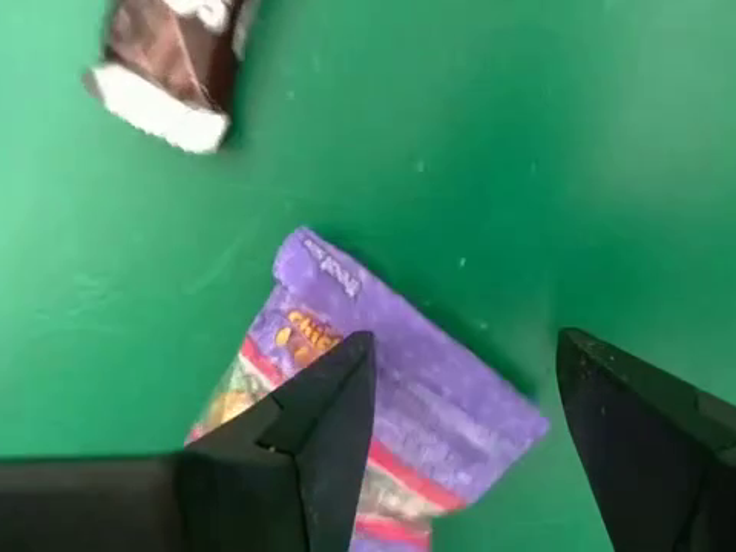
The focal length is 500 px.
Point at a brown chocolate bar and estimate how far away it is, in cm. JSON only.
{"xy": [163, 77], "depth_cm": 10.5}
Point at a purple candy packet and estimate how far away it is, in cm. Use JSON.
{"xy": [456, 423], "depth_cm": 11.2}
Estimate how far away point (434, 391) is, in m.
0.112
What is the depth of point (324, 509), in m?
0.068
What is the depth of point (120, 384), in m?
0.139
